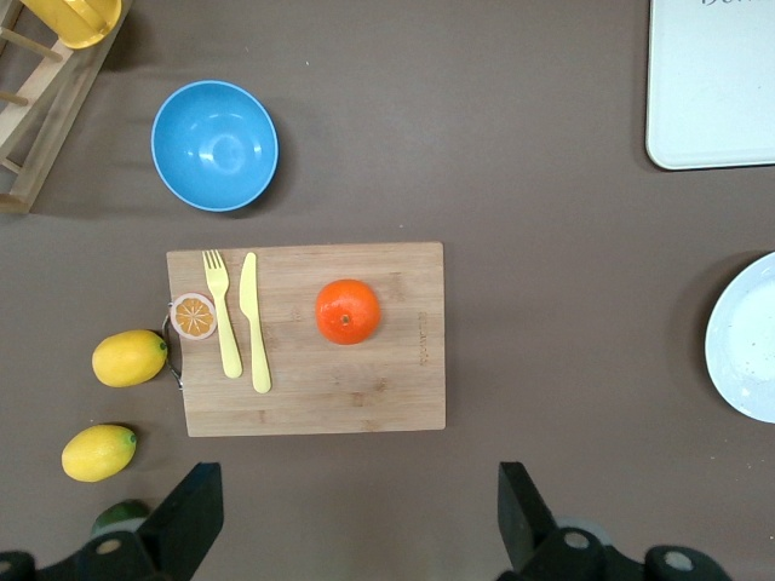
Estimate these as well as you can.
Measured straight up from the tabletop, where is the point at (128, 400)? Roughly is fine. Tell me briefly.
Relative to the tabletop, the height of the point at (128, 400) is 0 in.
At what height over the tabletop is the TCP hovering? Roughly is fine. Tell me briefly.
To bring its tips level with the tabletop, the hand must descend 16 in.
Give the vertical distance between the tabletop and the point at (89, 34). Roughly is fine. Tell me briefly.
Relative to the tabletop, the height of the point at (89, 34) is 3 in.
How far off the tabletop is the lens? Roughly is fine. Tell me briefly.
The lens's height over the tabletop is 22 in.
